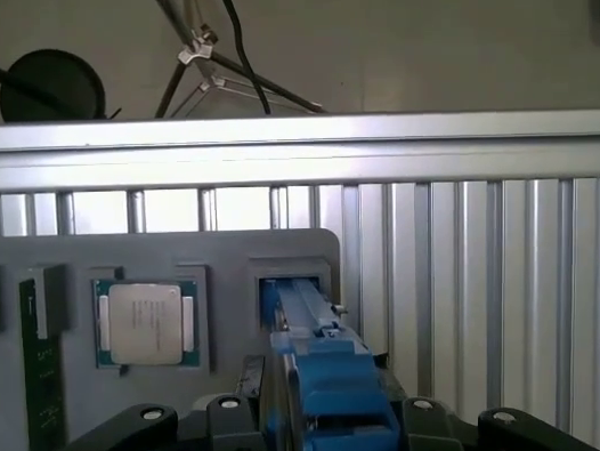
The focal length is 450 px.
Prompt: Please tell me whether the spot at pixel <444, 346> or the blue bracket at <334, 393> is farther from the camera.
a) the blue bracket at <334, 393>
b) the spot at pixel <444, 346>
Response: b) the spot at pixel <444, 346>

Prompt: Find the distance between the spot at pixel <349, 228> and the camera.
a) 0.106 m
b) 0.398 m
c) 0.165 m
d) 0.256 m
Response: d) 0.256 m

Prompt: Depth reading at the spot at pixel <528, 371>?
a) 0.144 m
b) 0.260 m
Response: b) 0.260 m

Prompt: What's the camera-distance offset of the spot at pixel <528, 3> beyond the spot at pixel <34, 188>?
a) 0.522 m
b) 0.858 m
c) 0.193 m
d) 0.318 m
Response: b) 0.858 m

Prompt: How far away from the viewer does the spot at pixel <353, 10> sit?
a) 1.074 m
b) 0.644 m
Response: a) 1.074 m

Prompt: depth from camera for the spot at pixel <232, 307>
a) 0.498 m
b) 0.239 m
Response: b) 0.239 m

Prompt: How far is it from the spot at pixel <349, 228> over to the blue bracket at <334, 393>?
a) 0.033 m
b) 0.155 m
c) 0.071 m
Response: b) 0.155 m

